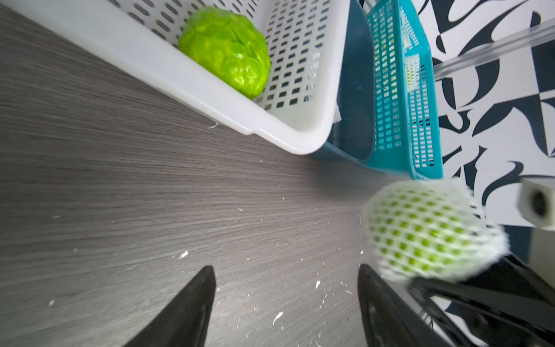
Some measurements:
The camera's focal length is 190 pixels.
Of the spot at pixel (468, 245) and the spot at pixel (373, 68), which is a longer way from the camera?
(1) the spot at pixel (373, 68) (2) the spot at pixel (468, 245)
1
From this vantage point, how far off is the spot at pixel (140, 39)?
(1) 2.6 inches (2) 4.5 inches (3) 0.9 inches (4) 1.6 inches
1
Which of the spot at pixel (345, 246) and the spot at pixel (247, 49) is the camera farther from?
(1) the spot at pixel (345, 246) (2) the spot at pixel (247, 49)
1
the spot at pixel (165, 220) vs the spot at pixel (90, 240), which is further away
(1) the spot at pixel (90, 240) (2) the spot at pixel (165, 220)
2
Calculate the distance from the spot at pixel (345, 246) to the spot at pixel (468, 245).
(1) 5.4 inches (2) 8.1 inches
2
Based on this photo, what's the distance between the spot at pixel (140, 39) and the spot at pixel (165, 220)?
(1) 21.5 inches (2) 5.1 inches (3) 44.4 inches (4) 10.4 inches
2
